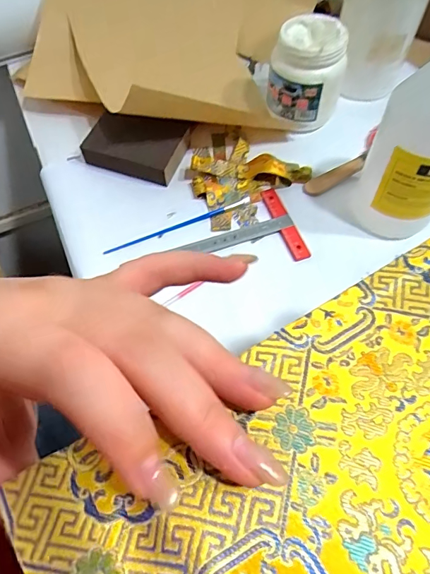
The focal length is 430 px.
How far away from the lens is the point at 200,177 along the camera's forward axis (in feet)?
1.442

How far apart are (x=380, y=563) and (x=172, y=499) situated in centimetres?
6.6

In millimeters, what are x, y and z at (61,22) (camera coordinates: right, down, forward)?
(-173, -297, 482)

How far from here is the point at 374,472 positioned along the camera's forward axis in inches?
5.59

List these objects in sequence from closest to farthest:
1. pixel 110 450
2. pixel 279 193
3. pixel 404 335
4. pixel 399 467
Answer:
1. pixel 110 450
2. pixel 399 467
3. pixel 404 335
4. pixel 279 193

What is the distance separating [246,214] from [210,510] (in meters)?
0.326

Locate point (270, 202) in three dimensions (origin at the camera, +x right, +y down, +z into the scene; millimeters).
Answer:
(55, -85, 433)

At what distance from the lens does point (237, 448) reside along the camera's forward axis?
0.130 meters

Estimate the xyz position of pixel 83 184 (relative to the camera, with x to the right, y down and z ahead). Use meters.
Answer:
(-0.144, -0.112, 0.471)

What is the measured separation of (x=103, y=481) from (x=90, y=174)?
387 mm

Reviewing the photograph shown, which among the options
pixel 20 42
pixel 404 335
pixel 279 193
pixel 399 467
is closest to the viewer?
pixel 399 467

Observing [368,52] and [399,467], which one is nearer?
[399,467]

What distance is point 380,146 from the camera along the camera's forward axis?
35.5 centimetres

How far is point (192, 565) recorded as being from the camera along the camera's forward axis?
0.130m

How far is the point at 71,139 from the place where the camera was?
544 millimetres

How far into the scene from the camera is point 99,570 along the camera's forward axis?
0.131m

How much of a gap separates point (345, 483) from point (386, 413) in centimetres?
2.9

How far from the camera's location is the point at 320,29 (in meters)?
0.450

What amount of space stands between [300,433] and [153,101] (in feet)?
1.130

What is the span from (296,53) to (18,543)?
17.32 inches

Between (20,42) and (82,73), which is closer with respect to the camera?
(82,73)

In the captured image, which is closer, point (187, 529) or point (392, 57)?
point (187, 529)

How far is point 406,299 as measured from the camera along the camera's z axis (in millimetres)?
174
